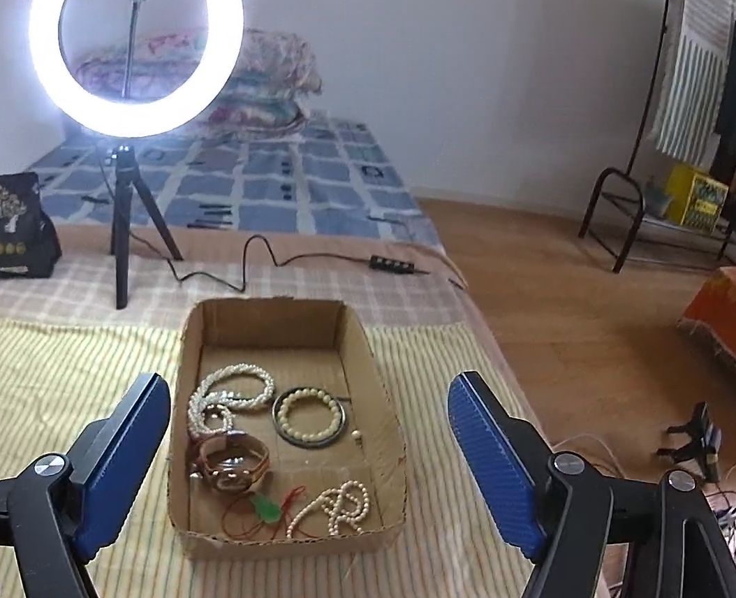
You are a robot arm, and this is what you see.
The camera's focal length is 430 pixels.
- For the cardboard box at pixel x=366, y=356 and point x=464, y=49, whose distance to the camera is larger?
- point x=464, y=49
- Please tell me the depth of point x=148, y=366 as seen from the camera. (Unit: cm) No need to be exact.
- about 41 cm
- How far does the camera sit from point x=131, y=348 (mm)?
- about 419 mm
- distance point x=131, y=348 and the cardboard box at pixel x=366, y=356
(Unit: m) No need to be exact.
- about 0.26 m
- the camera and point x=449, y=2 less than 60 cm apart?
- no
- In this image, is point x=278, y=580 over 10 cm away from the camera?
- yes
